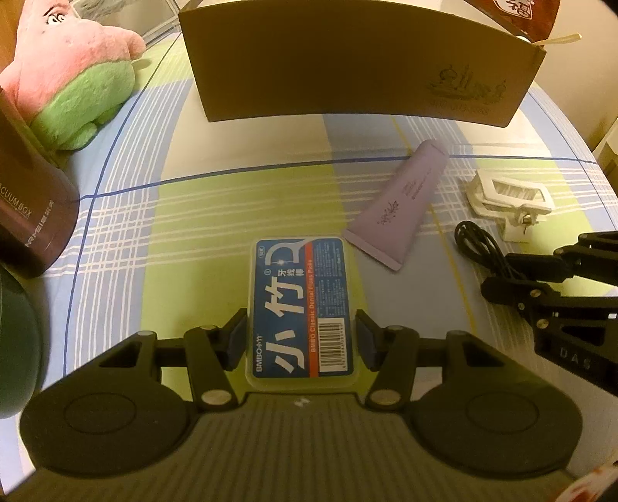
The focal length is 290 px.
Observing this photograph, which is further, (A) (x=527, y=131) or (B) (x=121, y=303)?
(A) (x=527, y=131)

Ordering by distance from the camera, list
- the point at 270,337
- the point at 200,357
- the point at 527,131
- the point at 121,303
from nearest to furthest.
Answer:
1. the point at 200,357
2. the point at 270,337
3. the point at 121,303
4. the point at 527,131

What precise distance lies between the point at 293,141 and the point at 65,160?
266 millimetres

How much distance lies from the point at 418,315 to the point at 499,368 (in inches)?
4.42

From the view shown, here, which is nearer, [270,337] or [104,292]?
[270,337]

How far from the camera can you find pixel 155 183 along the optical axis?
0.221 m

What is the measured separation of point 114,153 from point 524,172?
431 millimetres

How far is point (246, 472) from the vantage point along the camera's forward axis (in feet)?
0.129

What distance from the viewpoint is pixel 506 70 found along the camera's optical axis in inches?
7.48

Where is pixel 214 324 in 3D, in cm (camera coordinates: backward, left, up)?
(-16.9, 5.4, -4.9)

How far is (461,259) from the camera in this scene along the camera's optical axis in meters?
0.188

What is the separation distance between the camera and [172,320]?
0.552 ft

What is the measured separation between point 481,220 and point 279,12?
0.743 feet

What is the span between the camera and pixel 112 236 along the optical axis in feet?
0.650

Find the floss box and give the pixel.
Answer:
(303, 305)

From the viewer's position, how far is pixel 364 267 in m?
0.186

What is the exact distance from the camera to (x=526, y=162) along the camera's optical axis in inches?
9.40

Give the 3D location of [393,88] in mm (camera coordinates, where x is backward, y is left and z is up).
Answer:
(-228, -84, 145)
